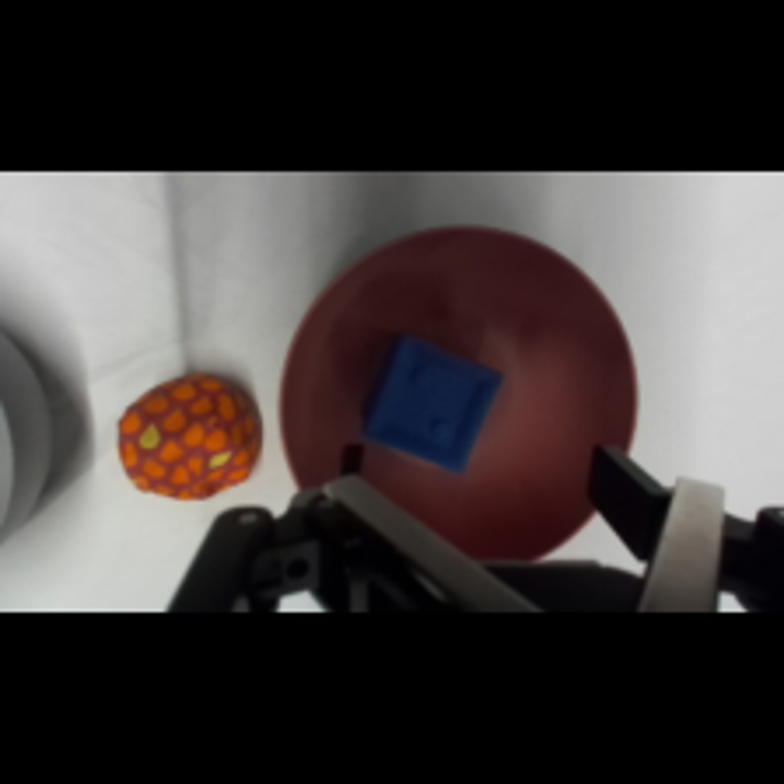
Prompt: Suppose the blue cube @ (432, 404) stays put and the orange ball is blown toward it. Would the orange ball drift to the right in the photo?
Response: yes

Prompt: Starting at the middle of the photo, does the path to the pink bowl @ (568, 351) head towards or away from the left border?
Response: away from

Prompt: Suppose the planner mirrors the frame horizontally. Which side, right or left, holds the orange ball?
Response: right

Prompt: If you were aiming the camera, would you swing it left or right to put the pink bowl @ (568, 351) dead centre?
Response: right

